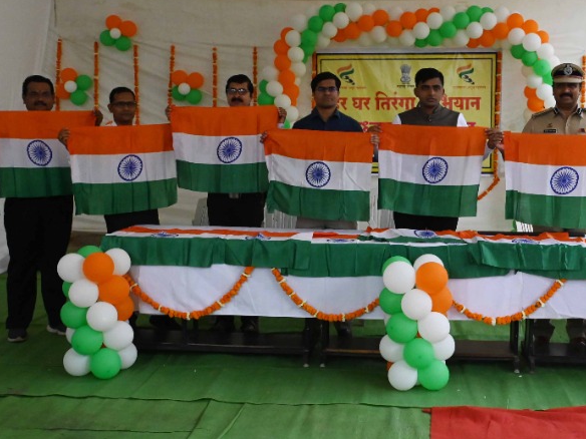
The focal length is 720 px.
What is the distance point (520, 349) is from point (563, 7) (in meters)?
3.73

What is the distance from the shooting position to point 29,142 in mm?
4528

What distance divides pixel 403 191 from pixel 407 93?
3.06 metres

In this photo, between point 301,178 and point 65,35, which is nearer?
point 301,178

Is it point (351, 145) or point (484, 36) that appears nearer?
point (351, 145)

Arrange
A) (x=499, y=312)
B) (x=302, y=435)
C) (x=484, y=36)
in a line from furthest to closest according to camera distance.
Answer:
(x=484, y=36) > (x=499, y=312) > (x=302, y=435)

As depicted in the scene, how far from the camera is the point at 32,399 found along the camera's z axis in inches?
147

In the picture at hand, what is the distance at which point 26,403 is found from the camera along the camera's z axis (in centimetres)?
367

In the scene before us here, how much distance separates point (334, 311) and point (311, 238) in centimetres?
45

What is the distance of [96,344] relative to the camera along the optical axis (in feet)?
13.0

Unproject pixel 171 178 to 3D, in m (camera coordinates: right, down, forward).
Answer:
(-0.78, -0.27, 4.76)

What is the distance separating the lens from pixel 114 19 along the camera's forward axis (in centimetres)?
691

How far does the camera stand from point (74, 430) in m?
3.35

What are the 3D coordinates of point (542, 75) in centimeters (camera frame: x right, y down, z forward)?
(233, -135, 652)

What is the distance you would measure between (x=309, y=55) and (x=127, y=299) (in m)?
3.83

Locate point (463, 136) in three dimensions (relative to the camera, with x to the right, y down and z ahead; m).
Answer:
(1.03, -0.50, 4.26)

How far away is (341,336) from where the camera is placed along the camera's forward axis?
4.31 meters

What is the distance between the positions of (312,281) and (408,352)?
0.65 m

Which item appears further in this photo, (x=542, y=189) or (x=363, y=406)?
(x=542, y=189)

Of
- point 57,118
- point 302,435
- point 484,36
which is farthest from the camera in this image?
point 484,36

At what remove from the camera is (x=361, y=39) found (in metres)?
7.10

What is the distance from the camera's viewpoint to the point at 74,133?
4.42 m

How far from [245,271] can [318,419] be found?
94 cm
